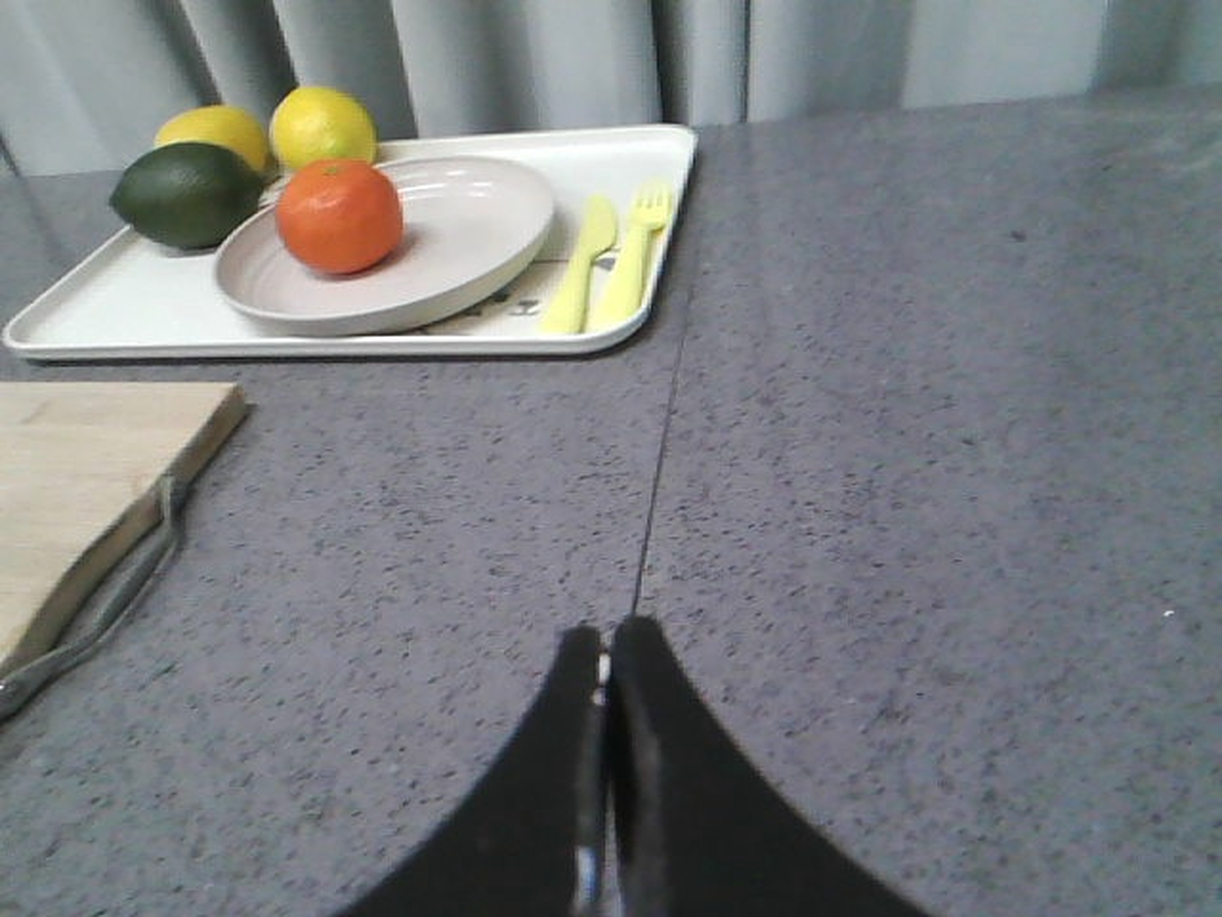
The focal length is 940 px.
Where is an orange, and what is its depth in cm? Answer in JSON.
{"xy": [337, 209], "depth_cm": 52.4}
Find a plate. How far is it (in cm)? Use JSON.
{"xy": [478, 214], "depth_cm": 60.0}
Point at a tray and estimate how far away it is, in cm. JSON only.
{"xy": [142, 300], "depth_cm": 57.3}
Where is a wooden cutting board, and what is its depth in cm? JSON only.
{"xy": [86, 447], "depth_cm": 43.1}
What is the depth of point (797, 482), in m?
0.375
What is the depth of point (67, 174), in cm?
77.9
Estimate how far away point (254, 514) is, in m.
0.403
